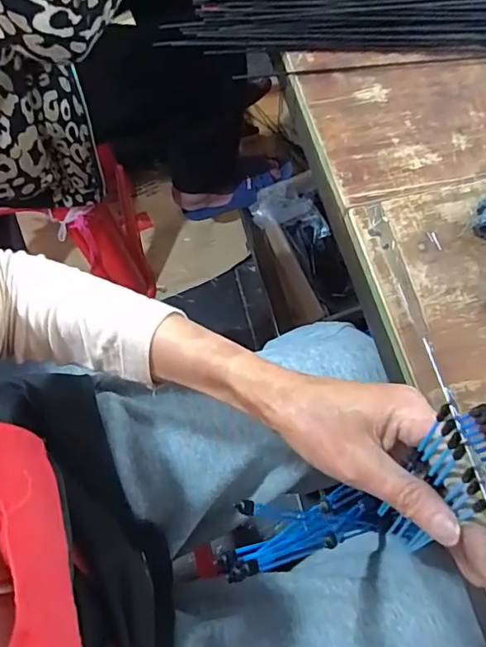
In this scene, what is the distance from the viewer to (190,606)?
47.8 cm

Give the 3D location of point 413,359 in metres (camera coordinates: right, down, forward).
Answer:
(0.129, 0.026, 0.388)

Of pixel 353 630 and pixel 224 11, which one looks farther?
pixel 224 11

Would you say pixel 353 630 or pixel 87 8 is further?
pixel 87 8

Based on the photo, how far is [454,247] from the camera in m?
0.418

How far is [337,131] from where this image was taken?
457mm

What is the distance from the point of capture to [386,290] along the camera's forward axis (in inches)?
15.91

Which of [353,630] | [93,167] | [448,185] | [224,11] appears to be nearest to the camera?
[353,630]

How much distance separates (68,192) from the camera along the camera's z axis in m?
0.770

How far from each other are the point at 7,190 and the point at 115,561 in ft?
1.707

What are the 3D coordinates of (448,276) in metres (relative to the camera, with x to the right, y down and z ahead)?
(0.164, -0.038, 0.408)

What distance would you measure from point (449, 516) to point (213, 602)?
29.0 cm

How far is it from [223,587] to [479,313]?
1.078ft

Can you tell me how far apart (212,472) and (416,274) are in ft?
0.764

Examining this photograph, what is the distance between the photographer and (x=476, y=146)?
0.454 m

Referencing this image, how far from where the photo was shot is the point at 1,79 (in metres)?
0.582

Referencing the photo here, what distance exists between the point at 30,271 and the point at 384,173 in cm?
30.3

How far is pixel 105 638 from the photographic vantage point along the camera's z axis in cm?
39.2

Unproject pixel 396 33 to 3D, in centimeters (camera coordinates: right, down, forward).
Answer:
(14.9, -28.3, 48.8)

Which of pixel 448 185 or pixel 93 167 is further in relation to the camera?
pixel 93 167

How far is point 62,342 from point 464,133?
0.390 m

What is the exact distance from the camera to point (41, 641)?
227 millimetres

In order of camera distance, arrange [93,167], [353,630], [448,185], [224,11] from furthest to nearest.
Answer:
[93,167] > [224,11] > [448,185] > [353,630]
